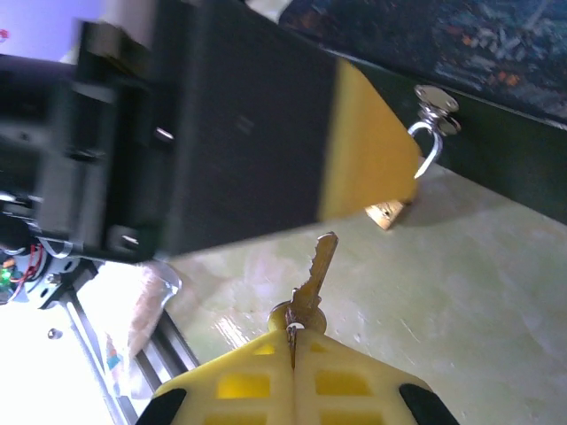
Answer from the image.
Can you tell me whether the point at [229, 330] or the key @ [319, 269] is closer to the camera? the key @ [319, 269]
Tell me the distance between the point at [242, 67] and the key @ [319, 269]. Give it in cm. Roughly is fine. 6 cm
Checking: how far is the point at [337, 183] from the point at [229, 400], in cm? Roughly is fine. 5 cm
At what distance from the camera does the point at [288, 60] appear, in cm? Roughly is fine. 7 cm
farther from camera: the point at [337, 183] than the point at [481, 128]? no
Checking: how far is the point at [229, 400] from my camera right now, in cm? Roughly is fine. 6 cm
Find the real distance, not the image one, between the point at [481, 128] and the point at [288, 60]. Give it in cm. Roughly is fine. 14 cm
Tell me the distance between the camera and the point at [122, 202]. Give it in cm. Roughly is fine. 8 cm
